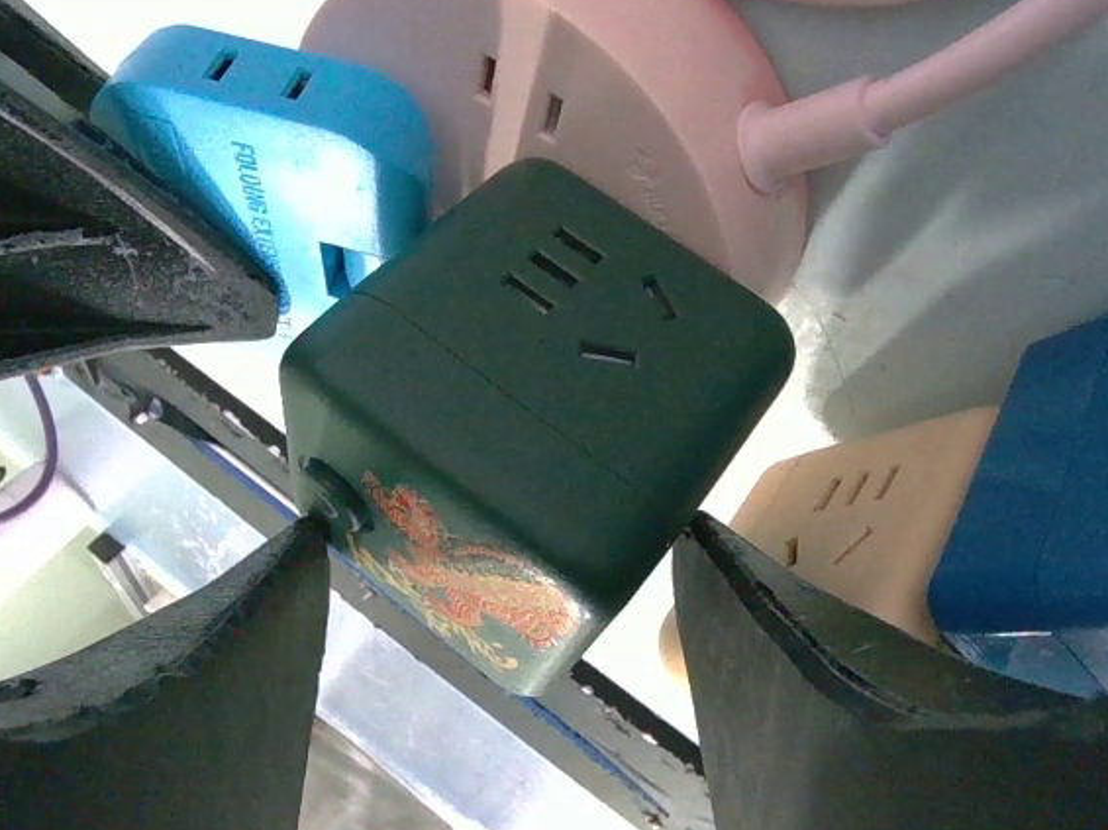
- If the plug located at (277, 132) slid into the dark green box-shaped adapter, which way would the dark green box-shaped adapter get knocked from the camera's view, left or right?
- right
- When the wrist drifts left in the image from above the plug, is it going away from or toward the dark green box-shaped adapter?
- away from
